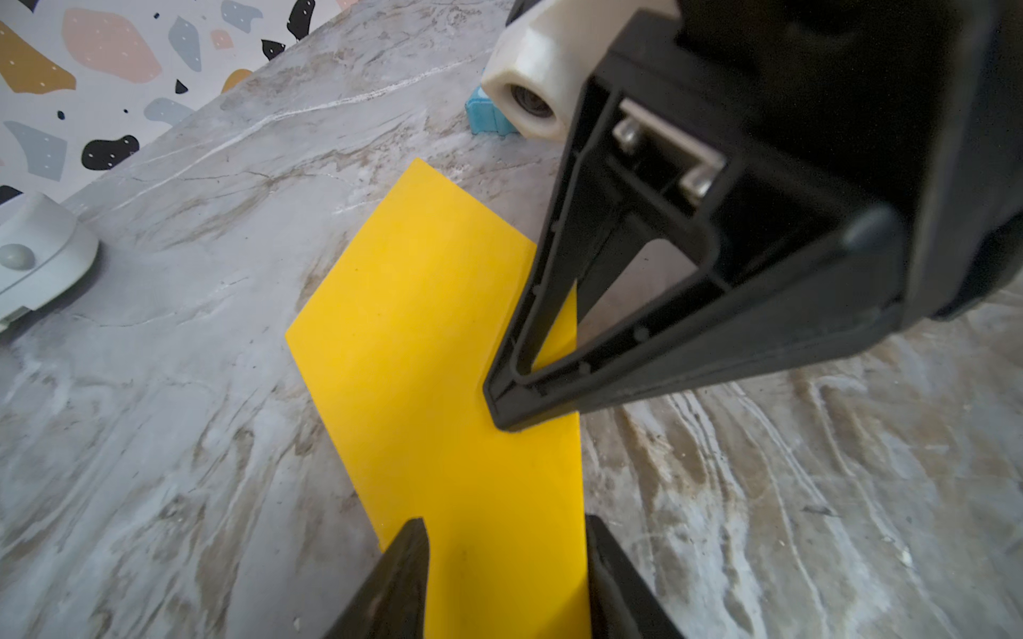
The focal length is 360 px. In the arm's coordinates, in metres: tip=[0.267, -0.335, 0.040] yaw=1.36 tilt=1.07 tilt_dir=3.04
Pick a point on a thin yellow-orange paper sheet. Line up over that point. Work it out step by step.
Thin yellow-orange paper sheet: pixel (396, 331)
Spot straight below the gripper: (501, 544)
Error right in the picture ≈ -0.037 m
Error up in the picture ≈ 0.064 m
Picture right, in the arm's axes = (cos(yaw), sin(yaw)) = (cos(1.36), sin(1.36)) = (0.209, 0.978)
Picture up, in the arm's axes = (-sin(yaw), cos(yaw)) = (-0.978, 0.209)
Move = error right × picture right + error up × picture up = -0.037 × (0.209, 0.978) + 0.064 × (-0.978, 0.209) = (-0.070, -0.023) m
New position = tip + move = (0.267, -0.335) + (-0.070, -0.023) = (0.197, -0.358) m
Length of the move = √((-0.070)² + (-0.023)²) = 0.074 m
Lined up before moving (within 0.02 m)? 0.074 ≥ 0.02, so no
